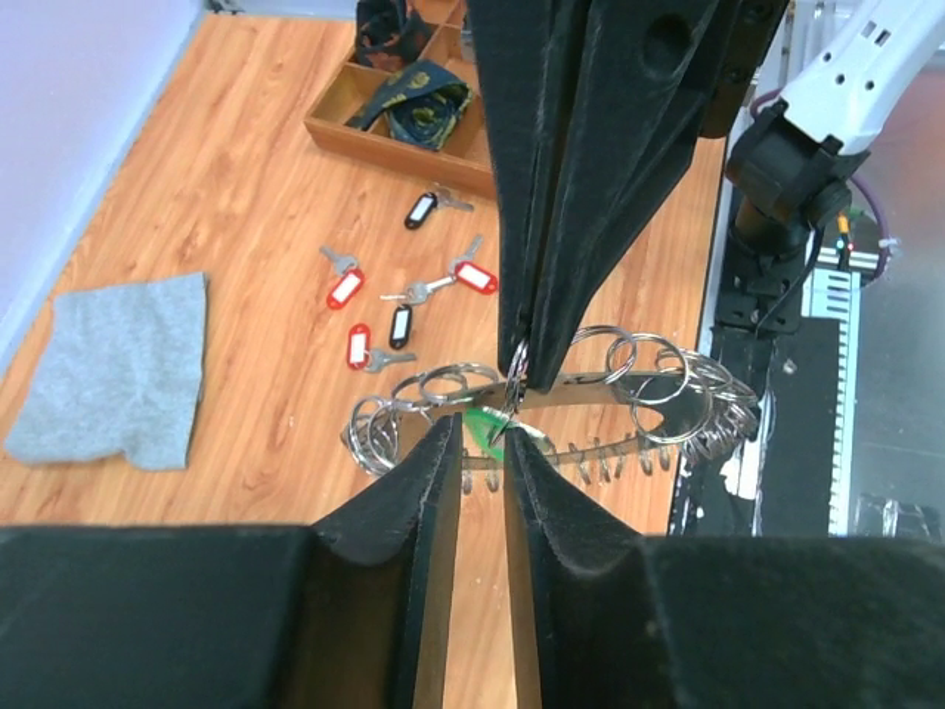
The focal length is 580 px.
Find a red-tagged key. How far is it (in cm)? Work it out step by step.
Position in the image: (349, 284)
Endpoints: (330, 306), (361, 270)
Size in pixels = √((361 − 330)² + (306 − 270)²) = 48 px
Real size ≈ 4.8 cm
Distance = focal length × real size / size in pixels = 580 × 4.8 / 48 = 58.0 cm
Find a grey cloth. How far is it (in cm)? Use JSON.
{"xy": [120, 372], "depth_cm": 57.7}
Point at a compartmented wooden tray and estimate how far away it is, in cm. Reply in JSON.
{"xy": [461, 166], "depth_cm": 57.3}
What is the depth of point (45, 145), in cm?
64.7
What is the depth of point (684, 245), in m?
0.556
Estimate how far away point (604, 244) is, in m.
0.147
